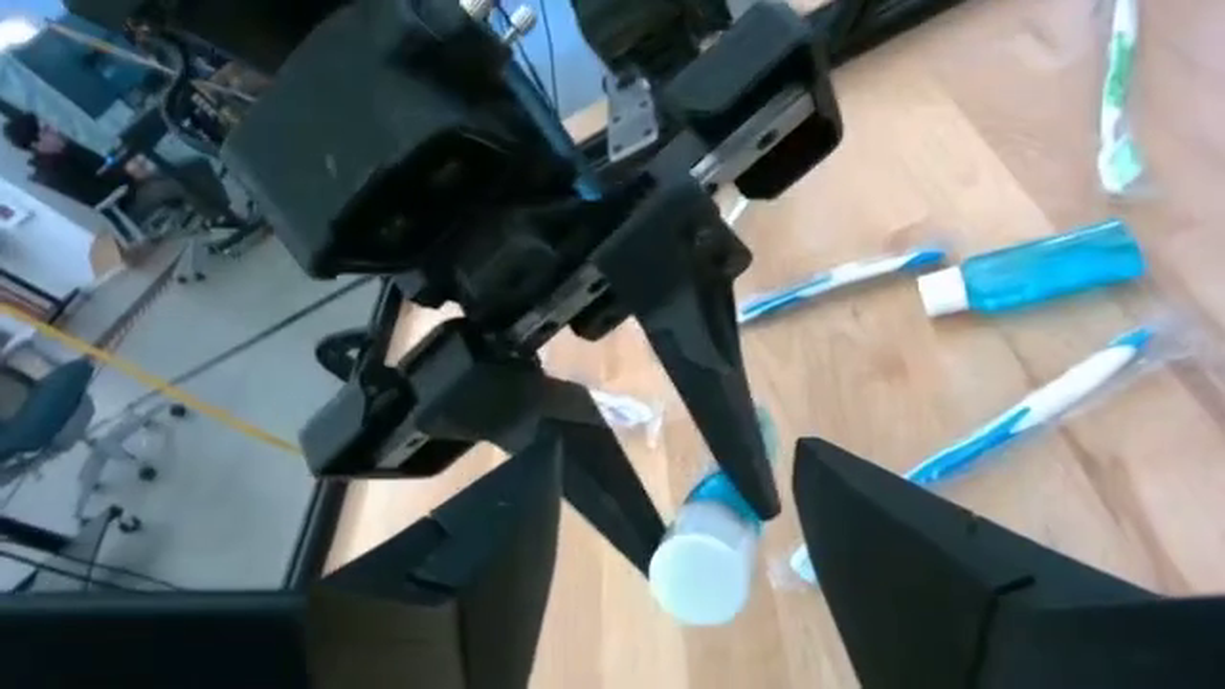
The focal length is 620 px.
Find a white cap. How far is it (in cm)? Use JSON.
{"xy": [699, 573], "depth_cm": 14.0}
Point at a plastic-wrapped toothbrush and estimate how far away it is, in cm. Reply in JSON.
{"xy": [1120, 163], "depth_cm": 31.7}
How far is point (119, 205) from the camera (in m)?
4.169
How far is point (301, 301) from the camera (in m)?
3.199
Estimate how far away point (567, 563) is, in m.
0.362
